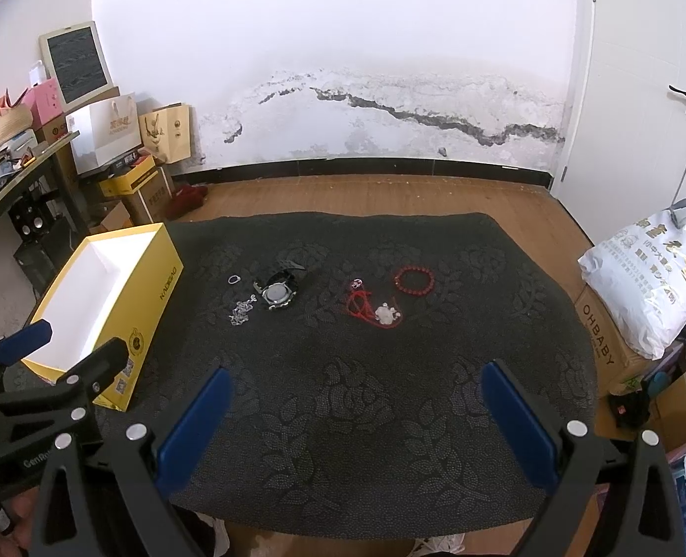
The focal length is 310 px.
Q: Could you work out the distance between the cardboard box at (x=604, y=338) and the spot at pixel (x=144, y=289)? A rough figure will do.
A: 115 cm
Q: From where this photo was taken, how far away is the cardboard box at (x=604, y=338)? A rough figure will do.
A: 65 cm
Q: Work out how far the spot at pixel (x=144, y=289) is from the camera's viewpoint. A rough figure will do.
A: 41 cm
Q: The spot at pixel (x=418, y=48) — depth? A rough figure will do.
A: 120 cm
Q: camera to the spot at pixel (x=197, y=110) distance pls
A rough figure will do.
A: 146 cm
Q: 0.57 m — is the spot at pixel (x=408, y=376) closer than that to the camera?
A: Yep
